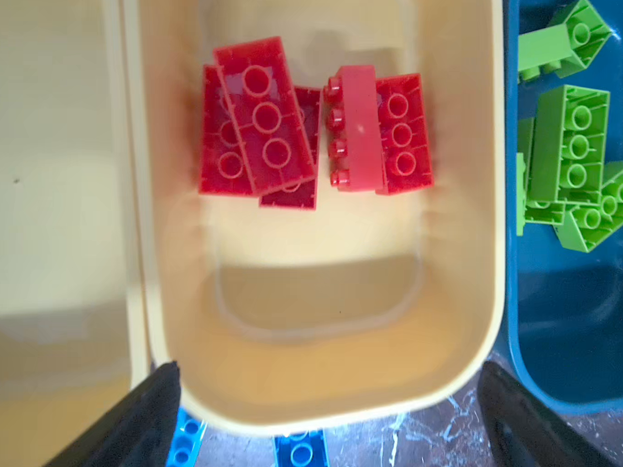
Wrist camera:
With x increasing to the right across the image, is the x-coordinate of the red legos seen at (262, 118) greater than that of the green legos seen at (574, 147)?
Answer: no
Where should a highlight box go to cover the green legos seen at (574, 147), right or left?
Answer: right
